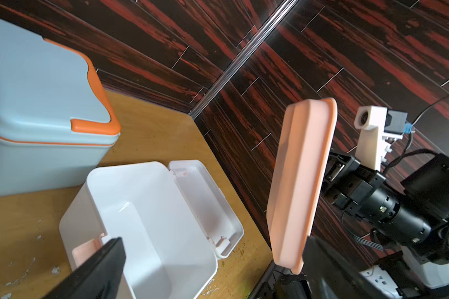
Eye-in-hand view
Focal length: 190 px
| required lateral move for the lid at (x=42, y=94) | left |
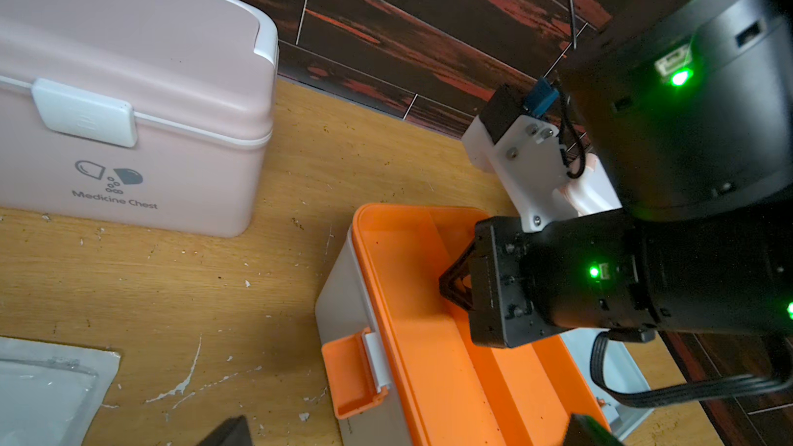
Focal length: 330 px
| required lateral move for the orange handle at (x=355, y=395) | left |
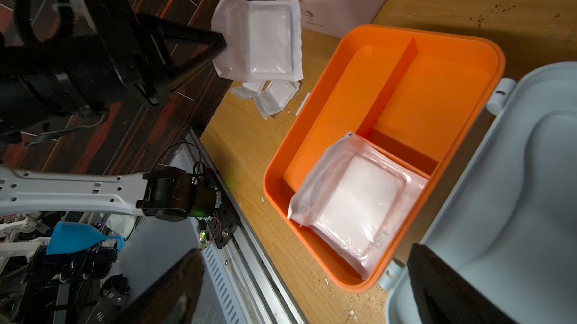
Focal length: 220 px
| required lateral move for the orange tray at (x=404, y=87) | right |
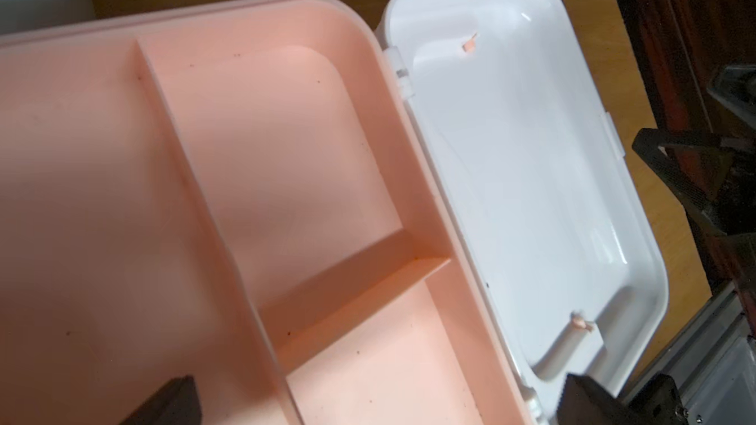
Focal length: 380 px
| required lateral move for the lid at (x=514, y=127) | right |
